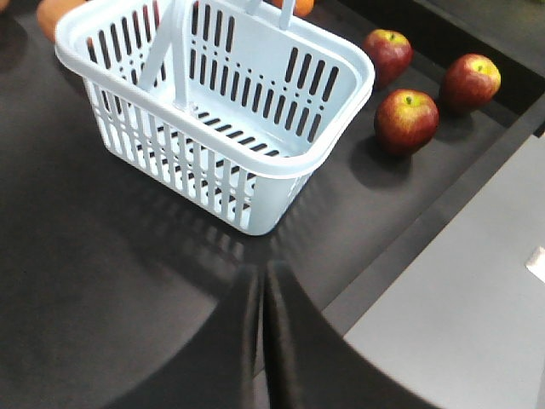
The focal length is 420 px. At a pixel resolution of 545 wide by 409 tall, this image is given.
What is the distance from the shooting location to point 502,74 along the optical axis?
0.623 metres

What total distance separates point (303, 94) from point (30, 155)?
306 millimetres

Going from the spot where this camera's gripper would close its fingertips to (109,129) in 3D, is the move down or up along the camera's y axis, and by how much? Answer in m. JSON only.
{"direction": "up", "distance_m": 0.088}

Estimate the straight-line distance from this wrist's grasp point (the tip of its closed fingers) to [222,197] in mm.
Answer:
273

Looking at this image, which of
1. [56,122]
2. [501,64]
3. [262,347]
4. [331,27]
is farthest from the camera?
[331,27]

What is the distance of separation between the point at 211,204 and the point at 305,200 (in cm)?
11.6

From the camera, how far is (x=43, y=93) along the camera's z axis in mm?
519

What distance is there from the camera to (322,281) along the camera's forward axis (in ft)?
1.368

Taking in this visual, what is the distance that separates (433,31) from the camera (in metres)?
0.670

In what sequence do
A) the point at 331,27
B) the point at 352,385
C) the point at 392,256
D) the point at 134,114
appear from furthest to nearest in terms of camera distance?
1. the point at 331,27
2. the point at 134,114
3. the point at 392,256
4. the point at 352,385

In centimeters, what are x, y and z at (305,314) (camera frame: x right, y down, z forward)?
(0.9, 2.6, 8.7)

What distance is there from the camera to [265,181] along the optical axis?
345 millimetres

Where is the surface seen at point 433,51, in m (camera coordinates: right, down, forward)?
(0.279, -0.220, 0.684)

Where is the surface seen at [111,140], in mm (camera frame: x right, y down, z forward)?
(-154, -48, 433)

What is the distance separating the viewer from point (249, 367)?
0.069 metres

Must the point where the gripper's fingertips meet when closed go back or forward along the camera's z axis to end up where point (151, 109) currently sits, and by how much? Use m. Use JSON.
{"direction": "forward", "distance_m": 0.209}

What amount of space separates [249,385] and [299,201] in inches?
16.23

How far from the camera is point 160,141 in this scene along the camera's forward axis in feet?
1.311

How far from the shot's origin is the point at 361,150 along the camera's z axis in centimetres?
53.9

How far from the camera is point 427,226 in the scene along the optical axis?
15.36 inches

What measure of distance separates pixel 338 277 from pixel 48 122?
1.223ft

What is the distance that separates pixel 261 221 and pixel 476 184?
227 millimetres

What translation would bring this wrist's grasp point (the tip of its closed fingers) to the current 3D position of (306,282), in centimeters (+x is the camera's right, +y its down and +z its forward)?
(4.4, 6.5, 29.3)

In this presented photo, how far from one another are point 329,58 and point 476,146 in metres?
0.287

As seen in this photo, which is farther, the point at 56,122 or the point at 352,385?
the point at 56,122

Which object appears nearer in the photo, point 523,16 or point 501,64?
point 501,64

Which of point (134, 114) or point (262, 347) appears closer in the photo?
point (262, 347)
